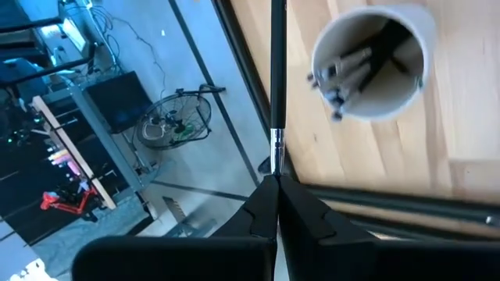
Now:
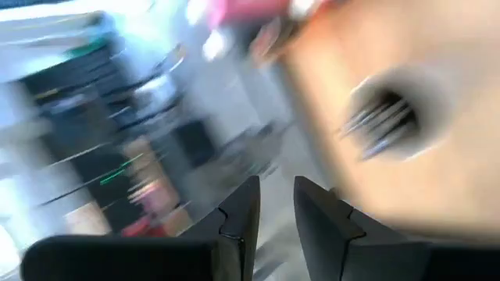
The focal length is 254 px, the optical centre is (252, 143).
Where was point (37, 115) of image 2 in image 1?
out of view
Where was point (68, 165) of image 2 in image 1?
out of view
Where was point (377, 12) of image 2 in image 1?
out of view
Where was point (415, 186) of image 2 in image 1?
[357, 149]
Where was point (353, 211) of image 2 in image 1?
on the gripper
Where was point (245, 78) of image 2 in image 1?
[174, 32]
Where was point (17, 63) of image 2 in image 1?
out of view
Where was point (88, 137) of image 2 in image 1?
out of view
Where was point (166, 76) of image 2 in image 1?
[73, 21]
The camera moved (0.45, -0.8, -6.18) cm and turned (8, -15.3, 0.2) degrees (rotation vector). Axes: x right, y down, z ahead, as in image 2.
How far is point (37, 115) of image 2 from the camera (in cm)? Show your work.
Same point in image 1: out of view, so can't triangulate
Estimated depth ≈ 309.6 cm
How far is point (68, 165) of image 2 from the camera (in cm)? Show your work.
Same point in image 1: out of view, so can't triangulate
Estimated depth ≈ 314.5 cm
